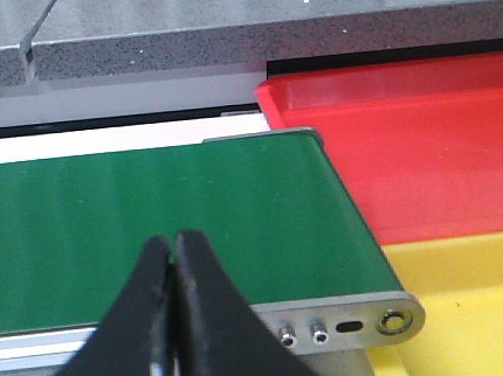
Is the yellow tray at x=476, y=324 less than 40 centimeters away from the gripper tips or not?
yes
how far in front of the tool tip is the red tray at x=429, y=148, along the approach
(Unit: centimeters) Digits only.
34.4
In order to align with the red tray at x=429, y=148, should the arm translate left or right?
right
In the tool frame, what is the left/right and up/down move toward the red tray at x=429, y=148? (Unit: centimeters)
21.0 to the right, 11.8 down
